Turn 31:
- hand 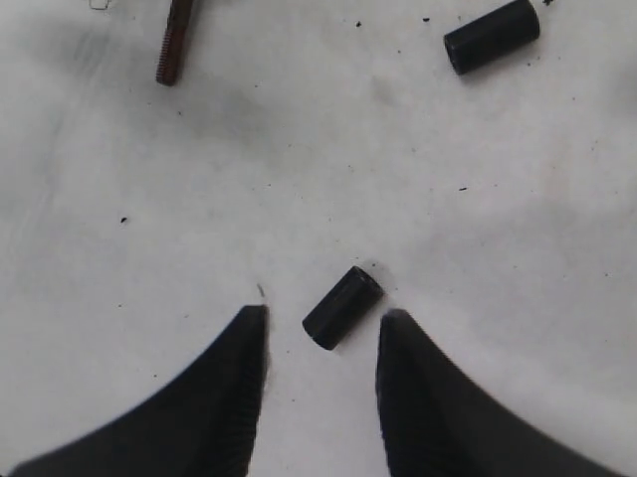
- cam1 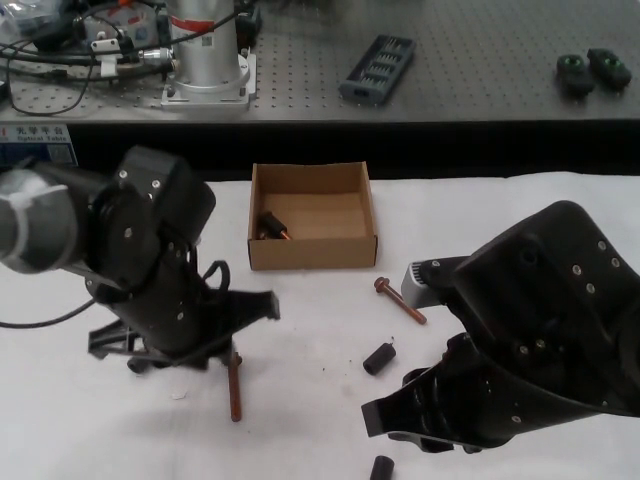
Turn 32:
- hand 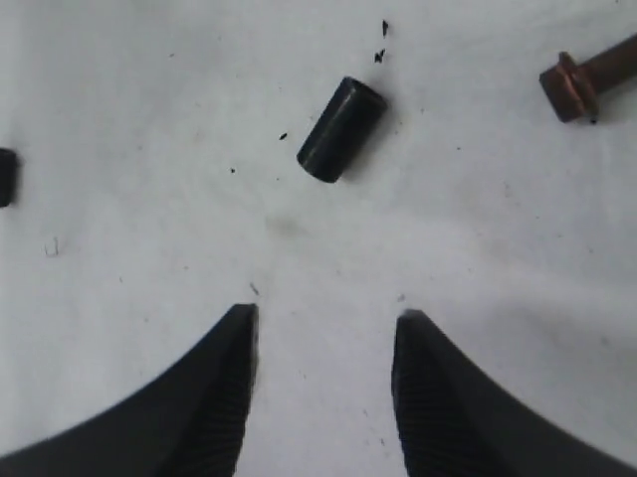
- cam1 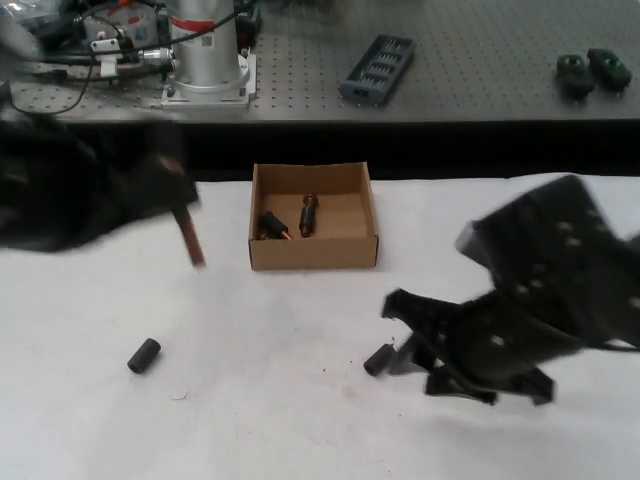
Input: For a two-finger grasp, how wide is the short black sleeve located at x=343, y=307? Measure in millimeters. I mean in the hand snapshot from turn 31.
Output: 17 mm wide.
